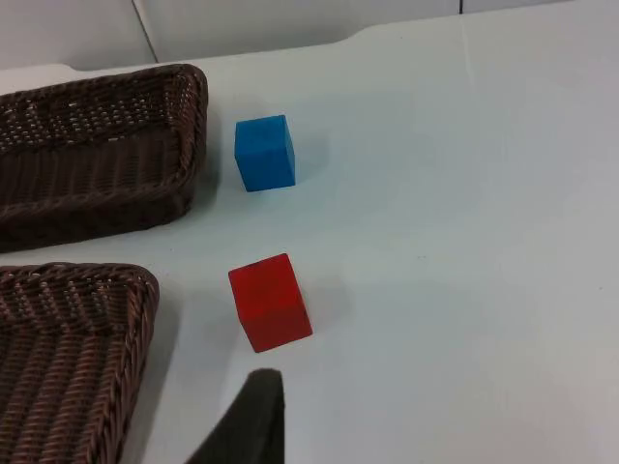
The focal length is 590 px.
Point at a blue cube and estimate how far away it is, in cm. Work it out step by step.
Location: (264, 153)
Endpoints: (258, 119), (270, 188)
Size in pixels = √((270 − 258)² + (188 − 119)²) = 70 px
Actual size ≈ 6.7 cm
Distance = focal length × actual size ÷ size in pixels = 590 × 6.7 ÷ 70 = 56.5 cm
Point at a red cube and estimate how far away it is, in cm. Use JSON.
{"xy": [270, 302], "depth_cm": 42.9}
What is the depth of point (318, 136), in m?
0.617
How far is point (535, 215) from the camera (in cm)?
50.2
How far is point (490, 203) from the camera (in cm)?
51.9
